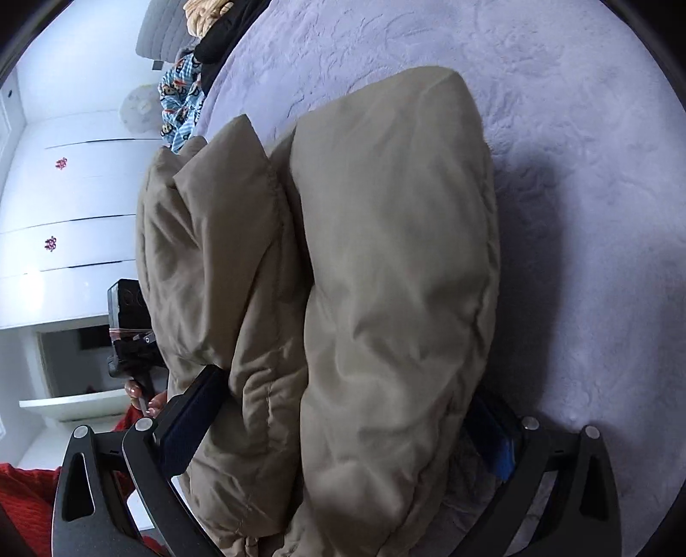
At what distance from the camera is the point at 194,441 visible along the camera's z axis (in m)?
0.078

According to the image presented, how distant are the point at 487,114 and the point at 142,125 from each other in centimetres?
259.8

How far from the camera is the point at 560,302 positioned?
0.069 meters

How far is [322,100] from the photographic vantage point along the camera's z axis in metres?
0.162

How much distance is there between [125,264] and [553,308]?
8.139 ft

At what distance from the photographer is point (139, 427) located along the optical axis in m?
0.064

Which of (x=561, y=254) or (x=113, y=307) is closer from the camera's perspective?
(x=561, y=254)

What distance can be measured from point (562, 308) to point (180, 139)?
3.215 feet

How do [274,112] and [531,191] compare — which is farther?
[274,112]

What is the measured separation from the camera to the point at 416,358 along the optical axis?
5.6 centimetres

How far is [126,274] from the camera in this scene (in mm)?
1707

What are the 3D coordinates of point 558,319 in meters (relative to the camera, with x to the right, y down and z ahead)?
(0.081, 0.010, 0.070)

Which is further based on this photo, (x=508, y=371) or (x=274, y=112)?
(x=274, y=112)

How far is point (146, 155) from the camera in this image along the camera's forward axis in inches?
68.09

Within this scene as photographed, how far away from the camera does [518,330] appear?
8.5 centimetres

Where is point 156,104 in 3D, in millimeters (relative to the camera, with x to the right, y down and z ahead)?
(-1510, -1586, 1400)

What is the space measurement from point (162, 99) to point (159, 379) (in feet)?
3.188
